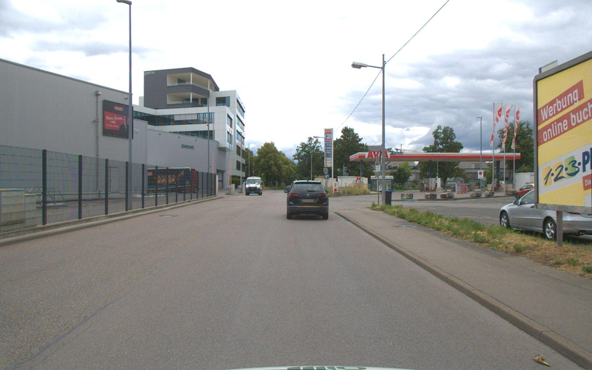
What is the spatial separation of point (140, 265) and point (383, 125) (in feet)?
64.8

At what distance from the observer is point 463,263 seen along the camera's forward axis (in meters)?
9.29

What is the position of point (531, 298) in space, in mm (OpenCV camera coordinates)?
(2997, 1438, 6478)

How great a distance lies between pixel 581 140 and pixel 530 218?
542 centimetres

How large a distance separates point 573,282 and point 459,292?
5.78 ft

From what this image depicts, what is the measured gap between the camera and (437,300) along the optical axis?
6.80 meters

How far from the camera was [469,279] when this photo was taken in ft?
25.7

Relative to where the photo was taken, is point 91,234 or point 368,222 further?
point 368,222

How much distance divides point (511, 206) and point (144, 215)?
15.6 meters

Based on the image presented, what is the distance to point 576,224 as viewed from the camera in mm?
12433

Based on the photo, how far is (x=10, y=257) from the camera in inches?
396

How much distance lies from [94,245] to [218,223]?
7334 millimetres

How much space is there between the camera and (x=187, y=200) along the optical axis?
115 feet

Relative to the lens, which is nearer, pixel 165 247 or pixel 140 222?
pixel 165 247

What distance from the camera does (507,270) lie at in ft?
27.6

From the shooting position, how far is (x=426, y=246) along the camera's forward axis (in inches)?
465

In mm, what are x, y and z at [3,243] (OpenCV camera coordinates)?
(-6840, 1355, 11465)

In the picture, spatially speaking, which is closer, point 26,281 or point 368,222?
point 26,281

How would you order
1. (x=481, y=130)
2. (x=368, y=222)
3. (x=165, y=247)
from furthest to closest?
(x=481, y=130), (x=368, y=222), (x=165, y=247)

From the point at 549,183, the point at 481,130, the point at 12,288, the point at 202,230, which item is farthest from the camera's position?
the point at 481,130

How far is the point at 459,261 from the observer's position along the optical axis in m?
9.50

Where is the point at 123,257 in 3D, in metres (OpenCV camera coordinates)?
(-3.66, 1.49, 10.27)

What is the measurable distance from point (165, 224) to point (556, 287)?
14134 mm
